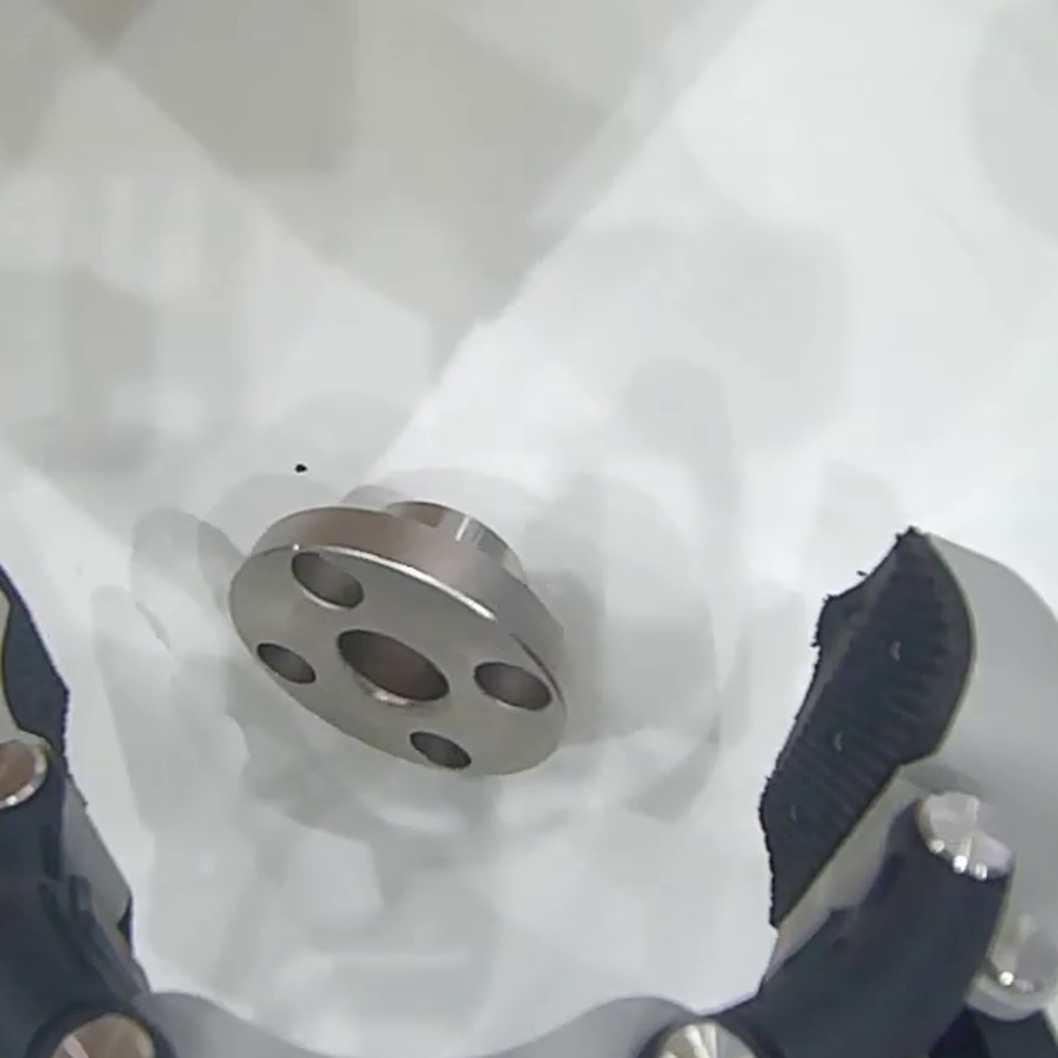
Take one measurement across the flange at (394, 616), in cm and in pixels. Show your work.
Real span ≈ 5.4 cm
Endpoints: (258, 538), (565, 713)
Span in pixels = √((565 - 258)² + (713 - 538)²) = 353 px
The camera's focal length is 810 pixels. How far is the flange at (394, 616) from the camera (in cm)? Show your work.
Distance = focal length × real span / span in pixels = 810 × 5.4 / 353 = 12.4 cm
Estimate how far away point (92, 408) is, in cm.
15.7
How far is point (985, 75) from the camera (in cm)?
14.9
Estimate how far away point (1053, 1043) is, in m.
0.07
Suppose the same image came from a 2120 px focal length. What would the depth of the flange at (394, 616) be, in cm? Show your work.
Distance = focal length × real span / span in pixels = 2120 × 5.4 / 353 = 32.4 cm
